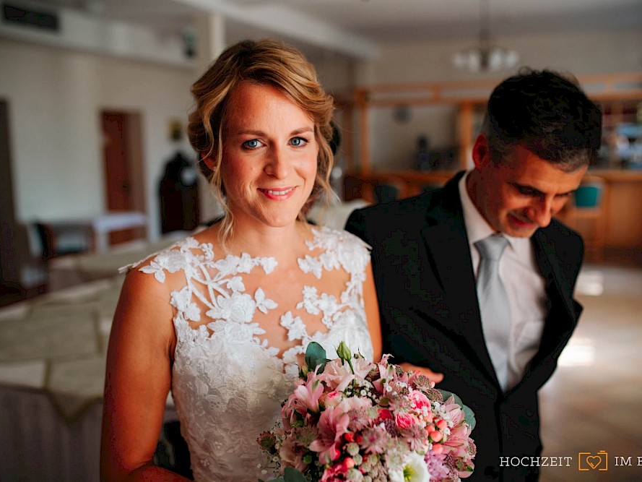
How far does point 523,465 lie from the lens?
1.73m

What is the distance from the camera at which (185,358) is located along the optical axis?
137 centimetres

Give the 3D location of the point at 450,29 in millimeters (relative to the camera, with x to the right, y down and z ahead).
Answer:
(2421, -3941, 11092)

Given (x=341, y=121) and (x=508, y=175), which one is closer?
(x=508, y=175)

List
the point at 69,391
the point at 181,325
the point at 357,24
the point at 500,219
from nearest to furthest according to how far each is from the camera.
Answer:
the point at 181,325, the point at 500,219, the point at 69,391, the point at 357,24

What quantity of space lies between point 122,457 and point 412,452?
0.69 meters

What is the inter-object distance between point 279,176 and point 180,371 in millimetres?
502

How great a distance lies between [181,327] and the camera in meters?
1.37

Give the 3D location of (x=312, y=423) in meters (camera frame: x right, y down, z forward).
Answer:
(-0.01, 0.31, 1.00)

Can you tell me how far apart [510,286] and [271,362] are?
81 cm

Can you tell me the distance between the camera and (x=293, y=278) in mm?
1559

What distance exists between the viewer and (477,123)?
40.2ft

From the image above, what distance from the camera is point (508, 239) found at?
176 centimetres

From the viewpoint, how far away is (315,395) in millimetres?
1010

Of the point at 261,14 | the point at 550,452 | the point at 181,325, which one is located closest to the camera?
the point at 181,325

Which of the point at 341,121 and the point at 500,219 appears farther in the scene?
the point at 341,121

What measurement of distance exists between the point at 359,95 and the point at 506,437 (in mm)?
9140

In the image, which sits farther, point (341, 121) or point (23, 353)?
point (341, 121)

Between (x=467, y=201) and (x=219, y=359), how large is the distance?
2.77 feet

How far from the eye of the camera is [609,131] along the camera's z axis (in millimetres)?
11261

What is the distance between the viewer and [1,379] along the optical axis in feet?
8.45

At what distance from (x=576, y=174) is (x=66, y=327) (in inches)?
108

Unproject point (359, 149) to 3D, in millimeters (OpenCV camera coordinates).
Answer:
(907, -2114, 13882)
